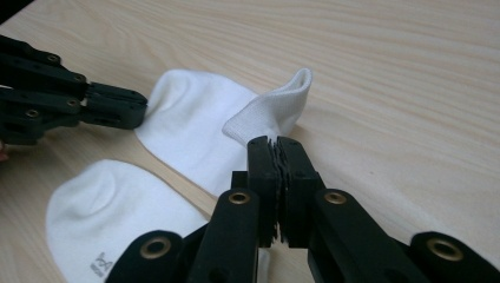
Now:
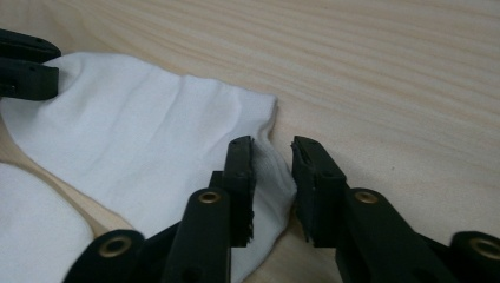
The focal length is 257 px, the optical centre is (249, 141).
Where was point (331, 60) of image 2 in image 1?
[383, 93]
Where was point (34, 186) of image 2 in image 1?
[151, 181]
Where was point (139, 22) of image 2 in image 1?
[222, 56]
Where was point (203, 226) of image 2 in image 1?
on the gripper
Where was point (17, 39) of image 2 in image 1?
moved
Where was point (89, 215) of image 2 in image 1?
[196, 203]
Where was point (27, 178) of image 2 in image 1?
[145, 174]
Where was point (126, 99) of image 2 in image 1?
[219, 117]
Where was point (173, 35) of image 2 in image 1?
[252, 68]
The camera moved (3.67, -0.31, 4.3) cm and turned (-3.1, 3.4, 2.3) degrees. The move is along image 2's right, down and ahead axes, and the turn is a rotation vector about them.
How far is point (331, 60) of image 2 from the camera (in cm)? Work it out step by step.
In image 1: (383, 93)
Lens distortion: small
Corrected for the turn = (383, 93) rotated by (3.1, -3.4, -2.3) degrees = (363, 75)
Parallax in x = 363 - 331 = 32 px
Pixels from centre = 363 - 249 = 114 px
Depth = (focal length * move right - pixels from centre * move ahead) / parallax = (257 * 3.67 - 114 * 4.3) / 32 = (943.19 - 490.2) / 32 = 452.99 / 32 = 14.2 cm
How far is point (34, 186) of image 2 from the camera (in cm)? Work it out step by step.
In image 1: (151, 181)
Lens distortion: small
Corrected for the turn = (151, 181) rotated by (3.1, -3.4, -2.3) degrees = (135, 172)
Parallax in x = 135 - 34 = 101 px
Pixels from centre = 135 - 249 = -114 px
Depth = (focal length * move right - pixels from centre * move ahead) / parallax = (257 * 3.67 - (-114) * 4.3) / 101 = (943.19 - (-490.2)) / 101 = 1433.39 / 101 = 14.2 cm
